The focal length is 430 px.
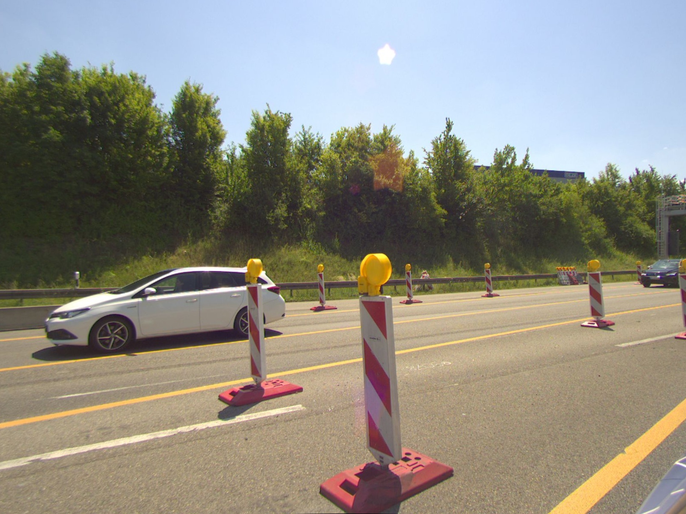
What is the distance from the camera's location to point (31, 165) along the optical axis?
2004 cm

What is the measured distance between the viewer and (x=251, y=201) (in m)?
27.3

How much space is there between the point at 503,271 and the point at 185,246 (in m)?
22.0

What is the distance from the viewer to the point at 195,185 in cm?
2552

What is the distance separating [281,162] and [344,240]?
6.64 metres

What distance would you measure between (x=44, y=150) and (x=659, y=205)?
61834 mm

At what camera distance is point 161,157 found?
23.6 m

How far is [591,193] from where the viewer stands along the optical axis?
48.9 metres

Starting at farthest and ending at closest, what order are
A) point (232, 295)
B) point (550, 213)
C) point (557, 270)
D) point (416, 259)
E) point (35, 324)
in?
point (550, 213), point (557, 270), point (416, 259), point (35, 324), point (232, 295)

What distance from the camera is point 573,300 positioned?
16.3 meters

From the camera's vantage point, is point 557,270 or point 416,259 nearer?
point 416,259

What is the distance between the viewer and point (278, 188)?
28495 mm

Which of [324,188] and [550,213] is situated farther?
[550,213]

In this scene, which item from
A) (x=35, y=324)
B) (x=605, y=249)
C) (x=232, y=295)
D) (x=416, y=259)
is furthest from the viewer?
(x=605, y=249)

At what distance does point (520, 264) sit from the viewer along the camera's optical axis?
3295 cm

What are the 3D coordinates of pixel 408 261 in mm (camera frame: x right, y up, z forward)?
(4499, -319, 28968)

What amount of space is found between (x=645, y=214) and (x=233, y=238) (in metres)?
51.6

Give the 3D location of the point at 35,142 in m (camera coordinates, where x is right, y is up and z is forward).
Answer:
(-14.73, 5.29, 20.48)

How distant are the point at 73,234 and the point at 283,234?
37.0 feet

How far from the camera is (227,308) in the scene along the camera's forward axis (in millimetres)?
8708

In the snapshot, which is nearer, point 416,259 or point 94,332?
point 94,332

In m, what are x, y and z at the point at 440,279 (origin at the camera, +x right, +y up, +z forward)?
(5.43, -1.19, 23.78)

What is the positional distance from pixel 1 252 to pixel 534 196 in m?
40.4
